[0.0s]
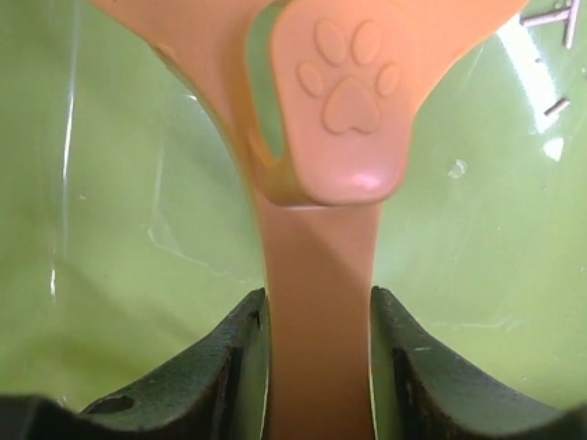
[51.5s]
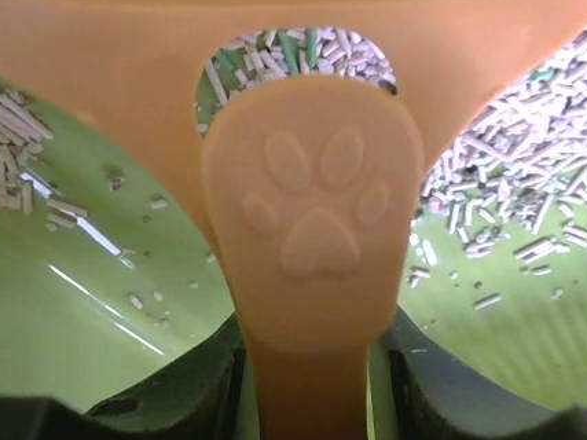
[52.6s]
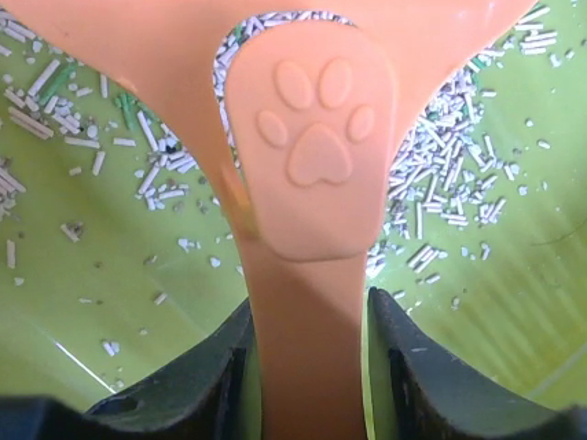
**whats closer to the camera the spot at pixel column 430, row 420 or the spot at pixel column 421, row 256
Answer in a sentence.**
The spot at pixel column 430, row 420 is the nearer one.

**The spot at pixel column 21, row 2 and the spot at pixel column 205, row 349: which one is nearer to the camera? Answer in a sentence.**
The closer one is the spot at pixel column 21, row 2.

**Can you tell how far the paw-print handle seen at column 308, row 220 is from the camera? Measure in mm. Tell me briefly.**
About 88 mm from the camera.

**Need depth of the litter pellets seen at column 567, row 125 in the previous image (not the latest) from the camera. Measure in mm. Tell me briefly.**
About 127 mm from the camera.

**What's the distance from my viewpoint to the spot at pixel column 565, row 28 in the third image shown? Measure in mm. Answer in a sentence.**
I'd estimate 194 mm.

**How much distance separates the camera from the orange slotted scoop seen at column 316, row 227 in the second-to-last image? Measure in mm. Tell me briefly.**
Close to 85 mm.

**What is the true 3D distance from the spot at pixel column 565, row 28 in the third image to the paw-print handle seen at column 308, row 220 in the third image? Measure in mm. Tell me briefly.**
161 mm or so.

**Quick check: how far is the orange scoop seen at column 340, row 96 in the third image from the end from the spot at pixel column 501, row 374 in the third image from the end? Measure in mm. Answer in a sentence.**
That's roughly 153 mm.

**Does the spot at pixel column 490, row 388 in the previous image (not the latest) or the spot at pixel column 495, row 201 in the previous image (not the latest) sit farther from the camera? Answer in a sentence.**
That's the spot at pixel column 495, row 201 in the previous image (not the latest).

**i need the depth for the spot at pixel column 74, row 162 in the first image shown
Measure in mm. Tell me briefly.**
Estimated at 166 mm.

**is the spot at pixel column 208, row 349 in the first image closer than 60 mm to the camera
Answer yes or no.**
no

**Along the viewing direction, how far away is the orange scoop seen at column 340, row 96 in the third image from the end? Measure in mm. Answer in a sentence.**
I'd say 88 mm.

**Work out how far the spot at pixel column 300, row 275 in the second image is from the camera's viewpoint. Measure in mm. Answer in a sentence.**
It's 90 mm away.

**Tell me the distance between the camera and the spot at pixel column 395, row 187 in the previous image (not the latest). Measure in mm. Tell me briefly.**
Approximately 83 mm.

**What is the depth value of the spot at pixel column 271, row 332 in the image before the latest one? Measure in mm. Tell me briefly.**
95 mm from the camera.

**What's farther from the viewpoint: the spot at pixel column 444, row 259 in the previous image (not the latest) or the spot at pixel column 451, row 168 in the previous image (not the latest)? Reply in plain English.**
The spot at pixel column 444, row 259 in the previous image (not the latest), I'd say.

